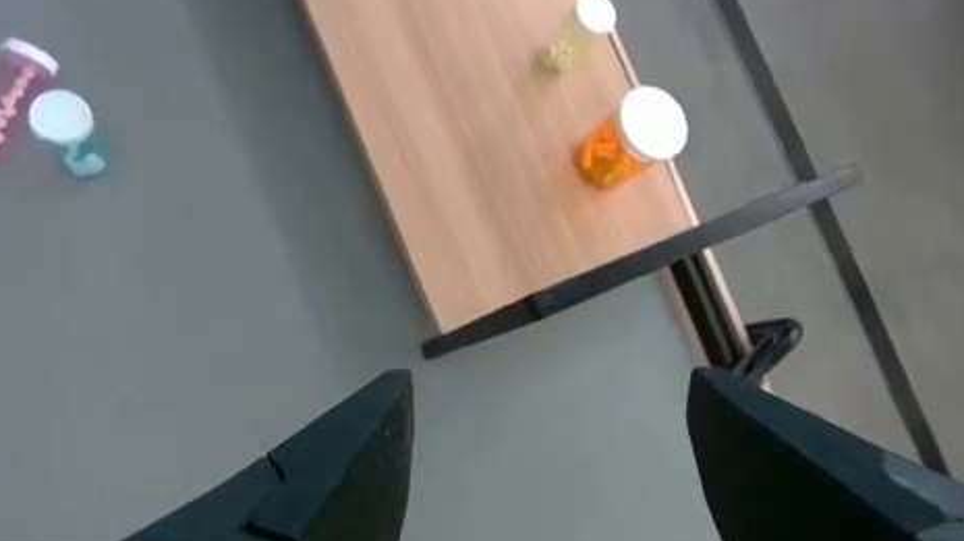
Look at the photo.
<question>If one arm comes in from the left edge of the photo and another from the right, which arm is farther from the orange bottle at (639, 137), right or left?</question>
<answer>left</answer>
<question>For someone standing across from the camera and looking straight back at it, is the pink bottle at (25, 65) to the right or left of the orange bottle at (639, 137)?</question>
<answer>right</answer>
